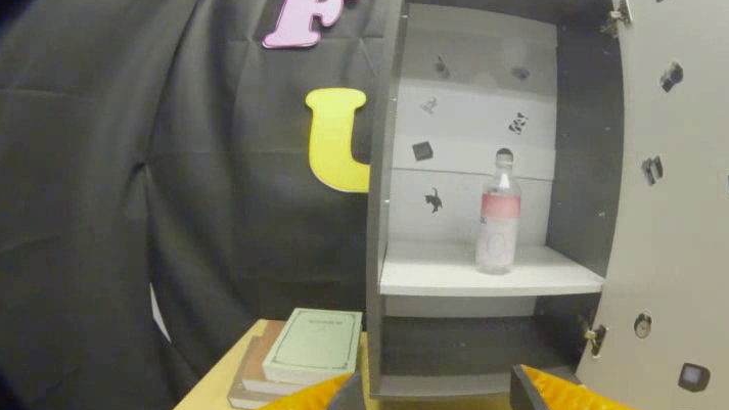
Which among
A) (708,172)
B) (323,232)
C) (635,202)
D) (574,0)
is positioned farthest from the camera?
(323,232)

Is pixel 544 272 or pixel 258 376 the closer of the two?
pixel 544 272

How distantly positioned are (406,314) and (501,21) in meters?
0.842

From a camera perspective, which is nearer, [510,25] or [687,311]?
[687,311]

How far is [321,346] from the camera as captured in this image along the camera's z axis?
61.7cm

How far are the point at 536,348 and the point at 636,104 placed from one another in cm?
54.8

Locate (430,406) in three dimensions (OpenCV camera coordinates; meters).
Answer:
(0.113, 0.477, 0.551)

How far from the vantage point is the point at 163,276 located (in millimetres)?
873

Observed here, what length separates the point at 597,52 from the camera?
0.435 m

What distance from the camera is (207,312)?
2.986 ft

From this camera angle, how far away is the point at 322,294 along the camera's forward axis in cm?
91.1

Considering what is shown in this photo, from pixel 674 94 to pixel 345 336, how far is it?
770 millimetres

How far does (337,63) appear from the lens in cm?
90.6

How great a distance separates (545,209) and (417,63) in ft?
1.596

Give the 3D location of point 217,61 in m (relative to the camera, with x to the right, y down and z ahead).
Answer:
(-0.510, -0.520, 0.902)

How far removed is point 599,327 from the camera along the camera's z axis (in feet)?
1.283

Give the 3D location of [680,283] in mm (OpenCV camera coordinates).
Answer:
(358, 105, 234)

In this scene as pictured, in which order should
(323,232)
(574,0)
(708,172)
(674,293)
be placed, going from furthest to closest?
1. (323,232)
2. (574,0)
3. (674,293)
4. (708,172)

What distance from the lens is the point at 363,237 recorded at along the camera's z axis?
880mm

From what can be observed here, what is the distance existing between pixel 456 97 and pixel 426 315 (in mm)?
575

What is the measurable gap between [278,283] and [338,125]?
53.8 centimetres

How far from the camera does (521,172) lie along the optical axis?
669 mm

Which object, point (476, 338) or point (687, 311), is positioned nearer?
point (687, 311)
